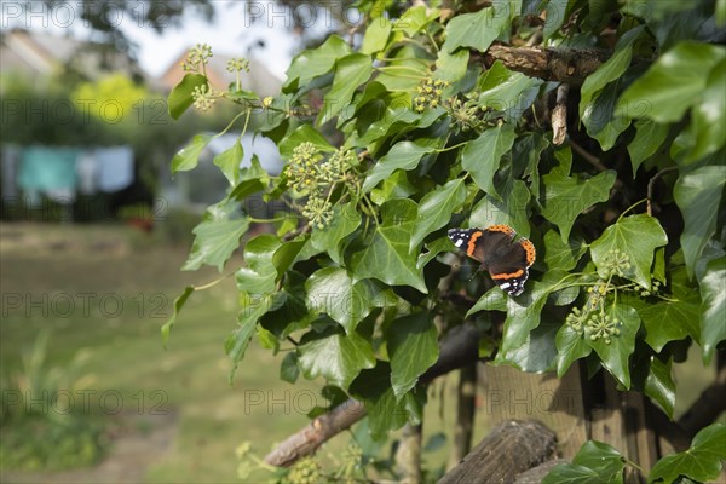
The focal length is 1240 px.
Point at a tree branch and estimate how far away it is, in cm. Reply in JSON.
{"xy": [355, 409], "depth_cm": 94.7}
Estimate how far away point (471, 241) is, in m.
0.752
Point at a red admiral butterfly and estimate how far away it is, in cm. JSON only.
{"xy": [497, 254], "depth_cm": 74.1}
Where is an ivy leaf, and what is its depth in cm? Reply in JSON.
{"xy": [606, 92], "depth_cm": 72.5}
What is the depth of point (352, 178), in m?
0.795
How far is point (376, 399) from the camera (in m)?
0.863
